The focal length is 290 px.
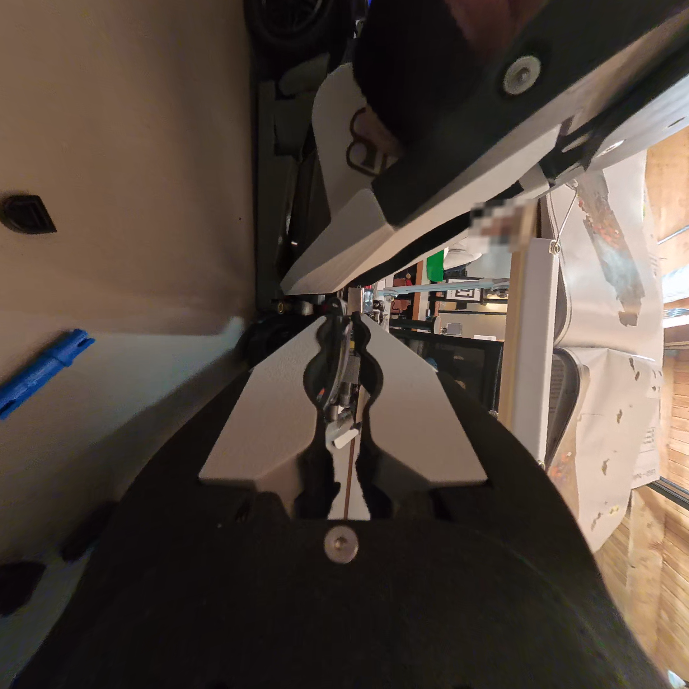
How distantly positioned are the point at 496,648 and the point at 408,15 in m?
0.12

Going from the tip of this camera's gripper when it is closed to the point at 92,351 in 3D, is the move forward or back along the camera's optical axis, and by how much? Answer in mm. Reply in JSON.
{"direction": "back", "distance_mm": 71}

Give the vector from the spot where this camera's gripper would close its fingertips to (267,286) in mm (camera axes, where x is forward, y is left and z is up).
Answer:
(-9, 38, 14)

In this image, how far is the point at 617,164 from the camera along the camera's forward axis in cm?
33.4

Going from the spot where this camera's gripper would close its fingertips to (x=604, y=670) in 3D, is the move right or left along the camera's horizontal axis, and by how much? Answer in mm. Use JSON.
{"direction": "right", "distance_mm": 33}

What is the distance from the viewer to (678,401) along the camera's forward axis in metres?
3.17

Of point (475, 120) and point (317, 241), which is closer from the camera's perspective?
point (475, 120)

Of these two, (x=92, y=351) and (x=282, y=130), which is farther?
(x=282, y=130)

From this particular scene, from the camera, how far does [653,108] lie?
0.210 feet

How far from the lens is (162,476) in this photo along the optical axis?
0.06 m

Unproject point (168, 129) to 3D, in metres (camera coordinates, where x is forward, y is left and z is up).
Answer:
(0.096, 0.059, 0.072)

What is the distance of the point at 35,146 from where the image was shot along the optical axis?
6.7cm

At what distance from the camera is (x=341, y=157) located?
95mm

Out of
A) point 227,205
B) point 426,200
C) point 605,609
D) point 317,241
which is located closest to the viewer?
point 605,609

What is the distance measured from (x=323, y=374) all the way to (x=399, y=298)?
226.1 cm

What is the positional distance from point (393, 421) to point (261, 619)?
4.8cm

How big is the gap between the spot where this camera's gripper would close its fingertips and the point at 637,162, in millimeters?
459

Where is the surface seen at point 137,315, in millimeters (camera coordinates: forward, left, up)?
(92, 66, 9)

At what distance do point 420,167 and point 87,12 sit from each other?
0.306 feet

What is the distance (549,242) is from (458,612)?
297 millimetres

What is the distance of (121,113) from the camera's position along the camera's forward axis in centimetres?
8.2

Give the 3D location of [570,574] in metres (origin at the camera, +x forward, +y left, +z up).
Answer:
(0.049, -0.039, -0.039)

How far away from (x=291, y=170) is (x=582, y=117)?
106 mm

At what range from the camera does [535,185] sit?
10.6cm

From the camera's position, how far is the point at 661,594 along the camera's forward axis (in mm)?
3197

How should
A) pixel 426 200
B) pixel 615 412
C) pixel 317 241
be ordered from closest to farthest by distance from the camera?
1. pixel 426 200
2. pixel 317 241
3. pixel 615 412

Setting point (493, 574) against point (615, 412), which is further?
point (615, 412)
